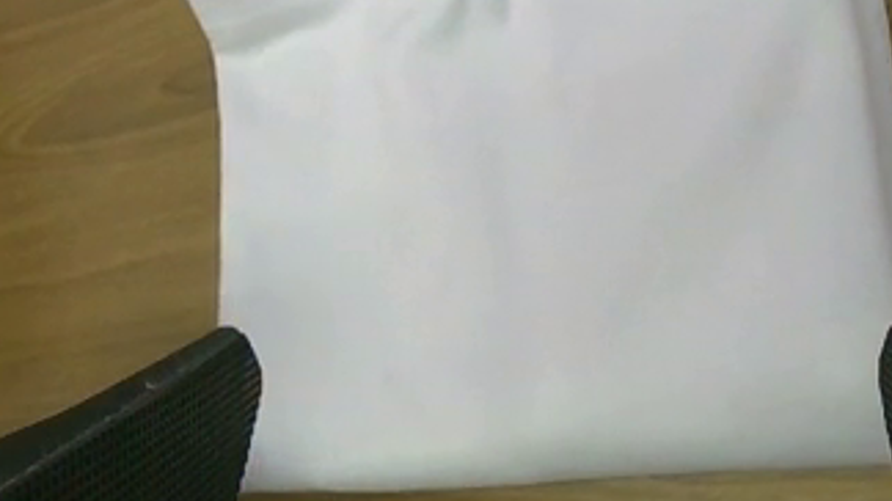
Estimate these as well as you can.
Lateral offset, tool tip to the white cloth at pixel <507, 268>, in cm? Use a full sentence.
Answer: The left/right displacement of the white cloth at pixel <507, 268> relative to the tool tip is 2.0 cm left.
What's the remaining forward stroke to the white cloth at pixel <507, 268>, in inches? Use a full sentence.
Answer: In the pointing direction, the distance still to close between the jaws and the white cloth at pixel <507, 268> is 4.0 in.
